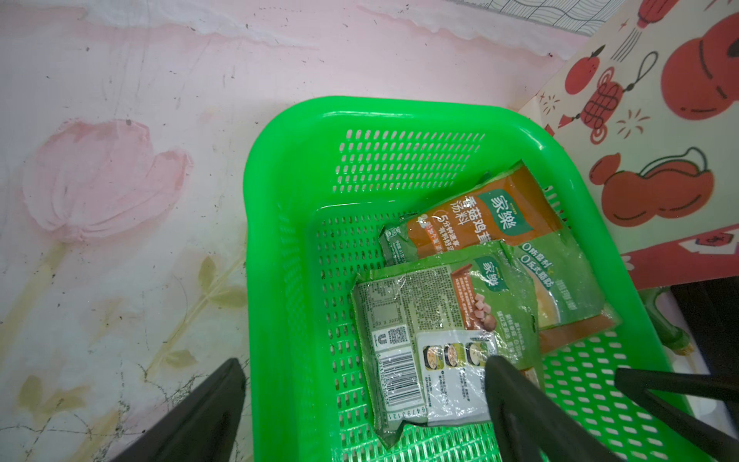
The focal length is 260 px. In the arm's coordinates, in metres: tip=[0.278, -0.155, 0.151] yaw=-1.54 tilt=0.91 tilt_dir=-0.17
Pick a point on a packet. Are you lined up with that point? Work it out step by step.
Packet: at (445, 310)
Where the gripper would land if it went straight down: (324, 358)
Offset right in the image ≈ 0.094 m
Offset up in the image ≈ 0.034 m
Image right, in the arm's axes = (cos(yaw), sin(yaw)) = (cos(-1.54), sin(-1.54)) = (0.031, -1.000)
Image up, in the arm's axes = (-sin(yaw), cos(yaw)) = (1.000, 0.031)
Move = offset right · image right + offset up · image up = 0.094 · (0.031, -1.000) + 0.034 · (1.000, 0.031) = (0.037, -0.093) m
Goal = tip + move = (0.278, -0.155) + (0.037, -0.093) = (0.315, -0.248) m
Distance to move = √(0.037² + (-0.093)²) = 0.100 m
Lined up (within 0.02 m)? 0.100 ≥ 0.02, so no
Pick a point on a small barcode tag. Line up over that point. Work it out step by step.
Small barcode tag: at (398, 376)
Where the gripper would land if it went straight down: (324, 358)
Offset right in the image ≈ 0.058 m
Offset up in the image ≈ -0.012 m
Image right, in the arm's axes = (cos(yaw), sin(yaw)) = (cos(-1.54), sin(-1.54)) = (0.031, -1.000)
Image up, in the arm's axes = (-sin(yaw), cos(yaw)) = (1.000, 0.031)
Move = offset right · image right + offset up · image up = 0.058 · (0.031, -1.000) + (-0.012) · (1.000, 0.031) = (-0.010, -0.058) m
Goal = tip + move = (0.278, -0.155) + (-0.010, -0.058) = (0.268, -0.213) m
Distance to move = √((-0.010)² + (-0.058)²) = 0.059 m
Lined up before the move (within 0.02 m)? 0.059 ≥ 0.02, so no
